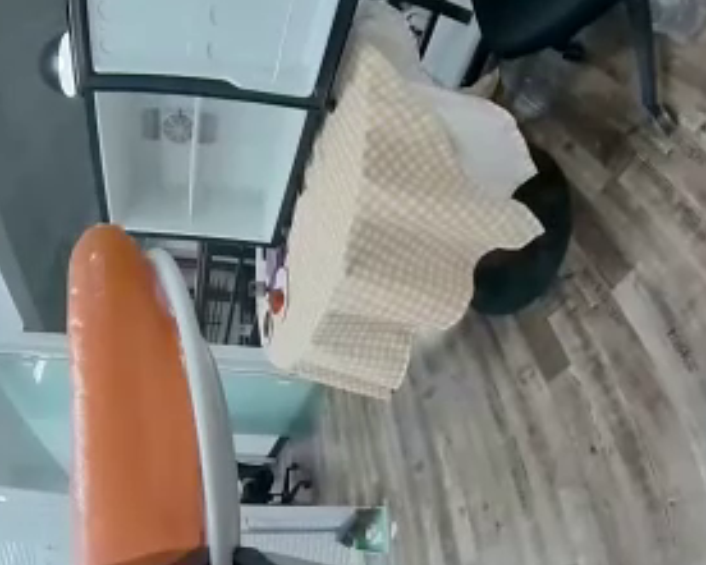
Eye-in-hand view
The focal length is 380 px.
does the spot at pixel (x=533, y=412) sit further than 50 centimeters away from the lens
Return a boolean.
true
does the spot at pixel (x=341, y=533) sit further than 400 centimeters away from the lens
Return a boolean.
false
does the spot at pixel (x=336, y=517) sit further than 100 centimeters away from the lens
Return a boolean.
true
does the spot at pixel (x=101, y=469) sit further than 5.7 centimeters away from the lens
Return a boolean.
true
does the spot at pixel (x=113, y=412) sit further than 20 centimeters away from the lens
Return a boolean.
false
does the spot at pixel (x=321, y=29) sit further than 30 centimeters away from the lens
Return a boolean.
true
